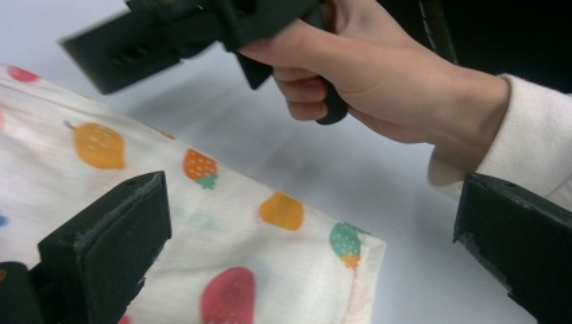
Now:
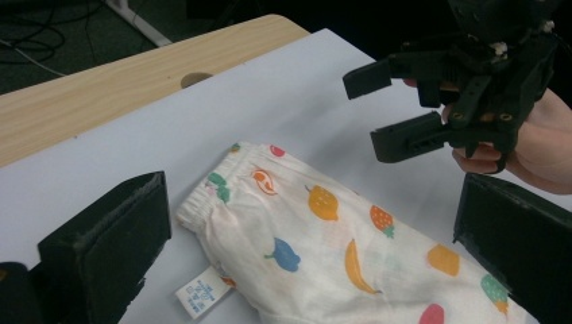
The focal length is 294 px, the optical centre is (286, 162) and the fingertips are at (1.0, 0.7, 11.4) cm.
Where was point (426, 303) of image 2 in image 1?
[225, 267]
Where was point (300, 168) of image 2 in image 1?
[62, 98]
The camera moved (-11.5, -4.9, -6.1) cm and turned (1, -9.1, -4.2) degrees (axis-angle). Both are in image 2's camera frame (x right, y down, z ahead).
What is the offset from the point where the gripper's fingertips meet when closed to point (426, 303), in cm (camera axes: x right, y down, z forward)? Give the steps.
Same point in image 1: (225, 267)
Lens distortion: small
Corrected for the turn = (225, 267) rotated by (-1, 9.1, 4.2) degrees = (265, 267)
Shift in x = 265 - 426 = -161 px
Pixels from centre = 265 - 286 = -21 px
Depth = (focal length × move right - pixels from centre × move ahead) / shift = (294 × (-11.5) - (-21) × (-6.1)) / (-161) = (-3381 - 128.1) / (-161) = -3509.1 / (-161) = 21.8 cm
Right of the camera ≈ 10.6 cm
Down from the camera ≈ 10.6 cm
From the fingertips = (right, down, depth) - fingertips = (10.6, 10.6, 21.8) - (1.0, 0.7, 11.4) = (9.6, 9.9, 10.4) cm
Between the fingers? no
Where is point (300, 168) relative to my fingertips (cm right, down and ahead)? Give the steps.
Same point in image 1: (62, 98)
Lens distortion: small
Corrected for the turn = (62, 98) rotated by (-1, 9.1, 4.2) degrees = (133, 96)
Shift in x = 133 - 300 = -167 px
Pixels from centre = 133 - 286 = -153 px
Depth = (focal length × move right - pixels from centre × move ahead) / shift = (294 × (-11.5) - (-153) × (-6.1)) / (-167) = (-3381 - 933.3) / (-167) = -4314.3 / (-167) = 25.8 cm
Right of the camera = (x - centre x) × depth / focal length = (300 - 286) × 25.8 / 294 = 1.2 cm
Down from the camera = (y - centre y) × depth / focal length = (168 - 162) × 25.8 / 294 = 0.5 cm
From the fingertips = (right, down, depth) - fingertips = (1.2, 0.5, 25.8) - (1.0, 0.7, 11.4) = (0.2, -0.2, 14.4) cm
Between the fingers? no
